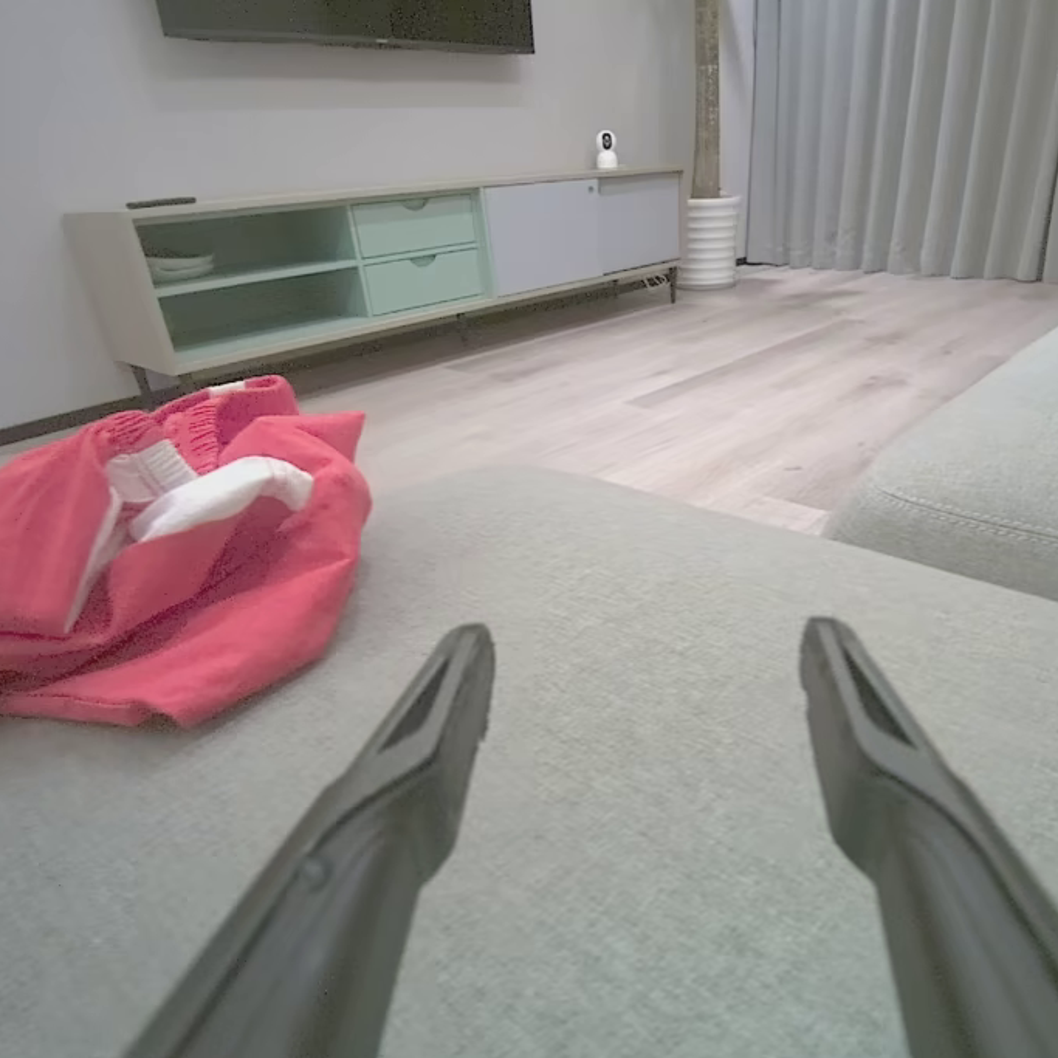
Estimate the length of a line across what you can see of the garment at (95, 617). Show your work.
Physical size ≈ 11.0 cm
Endpoints: (71, 437), (110, 722)
Size in the image = √((110 - 71)² + (722 - 437)²) = 288 px
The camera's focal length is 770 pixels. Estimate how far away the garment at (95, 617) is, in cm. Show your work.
Depth = focal length · physical size / size in the image = 770 · 11.0 / 288 = 29.4 cm
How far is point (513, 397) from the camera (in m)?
2.02
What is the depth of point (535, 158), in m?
2.83
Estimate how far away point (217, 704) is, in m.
0.27
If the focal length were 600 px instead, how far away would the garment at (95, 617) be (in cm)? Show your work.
Depth = focal length · physical size / size in the image = 600 · 11.0 / 288 = 22.9 cm
